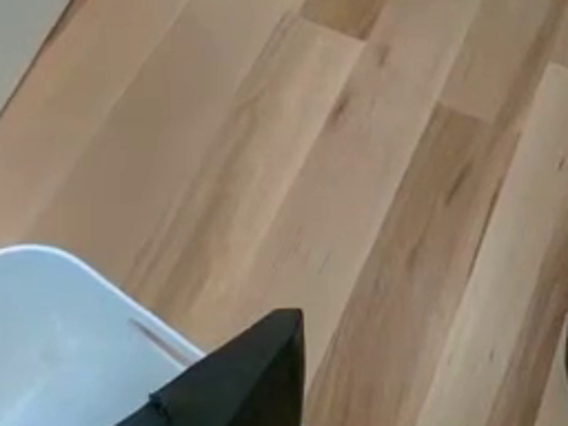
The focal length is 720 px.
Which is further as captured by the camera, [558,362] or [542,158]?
[542,158]

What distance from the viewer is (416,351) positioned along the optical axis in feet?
0.947

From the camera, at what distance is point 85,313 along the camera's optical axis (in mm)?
247

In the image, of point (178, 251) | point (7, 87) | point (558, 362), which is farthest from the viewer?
point (7, 87)

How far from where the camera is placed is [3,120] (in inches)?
13.44

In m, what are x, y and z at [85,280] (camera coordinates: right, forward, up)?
(-0.058, 0.224, -0.020)

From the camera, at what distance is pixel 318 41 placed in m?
0.358

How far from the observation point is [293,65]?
13.82 inches

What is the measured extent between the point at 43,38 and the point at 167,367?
185mm

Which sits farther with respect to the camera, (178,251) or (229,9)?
(229,9)

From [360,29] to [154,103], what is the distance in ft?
0.352

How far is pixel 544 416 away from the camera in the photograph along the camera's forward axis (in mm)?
276

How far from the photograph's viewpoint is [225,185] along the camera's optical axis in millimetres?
324

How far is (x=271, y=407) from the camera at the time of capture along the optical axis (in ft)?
0.264

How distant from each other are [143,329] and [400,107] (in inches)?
6.77

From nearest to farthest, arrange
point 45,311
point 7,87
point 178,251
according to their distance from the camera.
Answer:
point 45,311
point 178,251
point 7,87

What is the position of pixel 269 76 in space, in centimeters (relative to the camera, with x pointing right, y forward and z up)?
(-0.6, 34.9, 6.5)

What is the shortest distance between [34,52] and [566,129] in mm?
253

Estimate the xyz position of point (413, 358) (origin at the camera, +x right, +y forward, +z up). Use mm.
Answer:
(53, 288, -59)

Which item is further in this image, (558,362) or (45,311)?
(558,362)

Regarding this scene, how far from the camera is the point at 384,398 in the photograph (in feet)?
0.922

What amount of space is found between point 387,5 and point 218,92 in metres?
0.099
